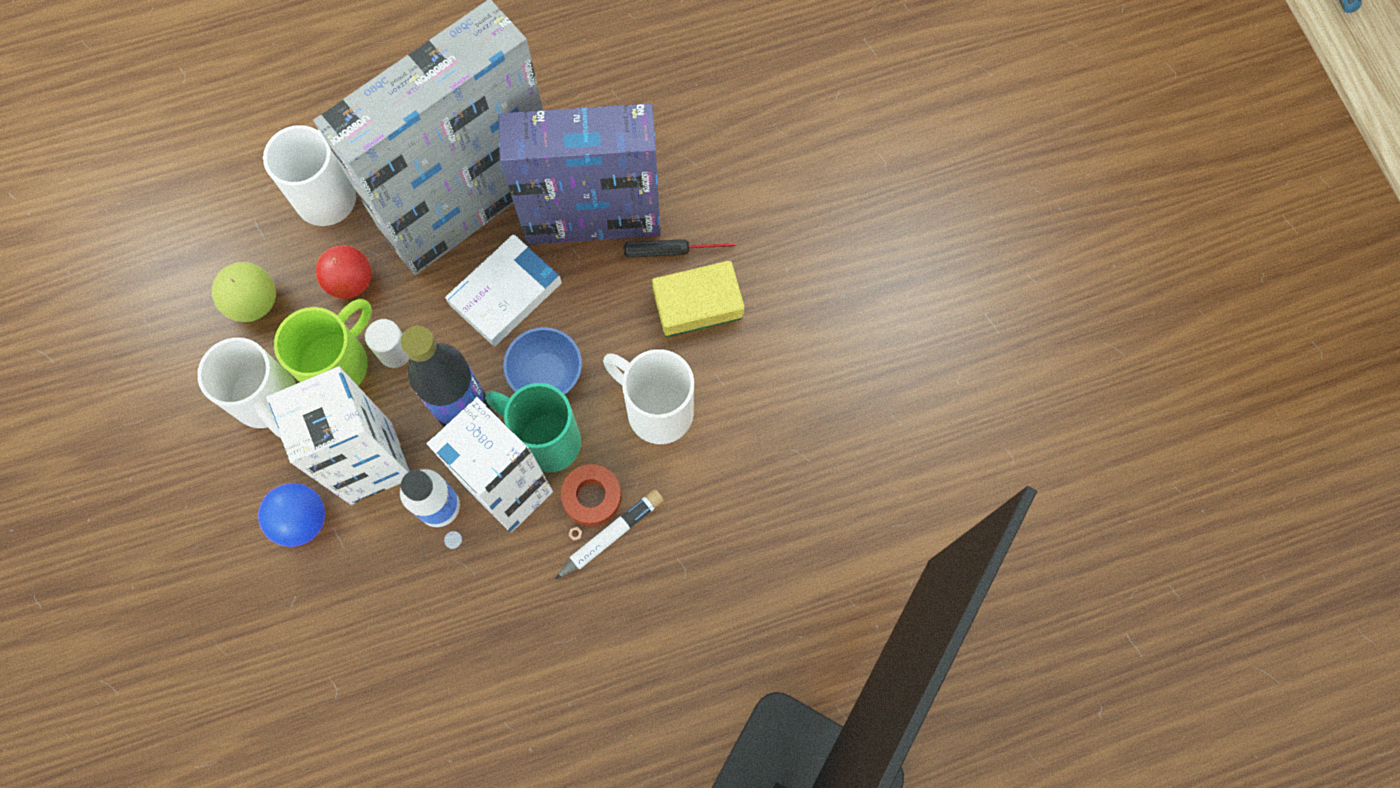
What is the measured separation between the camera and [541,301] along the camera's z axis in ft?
4.392

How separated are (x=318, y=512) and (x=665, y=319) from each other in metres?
0.426

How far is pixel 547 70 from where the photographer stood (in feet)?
4.688

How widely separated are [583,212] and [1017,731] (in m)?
0.726

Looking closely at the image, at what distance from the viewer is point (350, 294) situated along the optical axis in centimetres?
131.0

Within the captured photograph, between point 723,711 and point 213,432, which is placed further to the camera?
point 213,432

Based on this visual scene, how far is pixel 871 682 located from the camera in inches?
43.18

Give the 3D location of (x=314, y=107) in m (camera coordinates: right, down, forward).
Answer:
(-0.470, -0.349, 1.411)

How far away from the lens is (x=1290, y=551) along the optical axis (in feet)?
4.152

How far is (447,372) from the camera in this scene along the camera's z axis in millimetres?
1141

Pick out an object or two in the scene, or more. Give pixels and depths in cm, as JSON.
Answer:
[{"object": "bottle", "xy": [429, 497], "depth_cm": 117.8}, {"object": "mug", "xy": [302, 163], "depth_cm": 135.2}]

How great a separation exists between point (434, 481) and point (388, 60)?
1.870 feet

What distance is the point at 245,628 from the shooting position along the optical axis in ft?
4.042

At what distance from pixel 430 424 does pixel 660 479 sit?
0.872 feet

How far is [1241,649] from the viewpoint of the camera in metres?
1.235

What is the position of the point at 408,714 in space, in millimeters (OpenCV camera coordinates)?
(-304, 334, 1208)

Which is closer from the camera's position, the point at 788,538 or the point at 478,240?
the point at 788,538
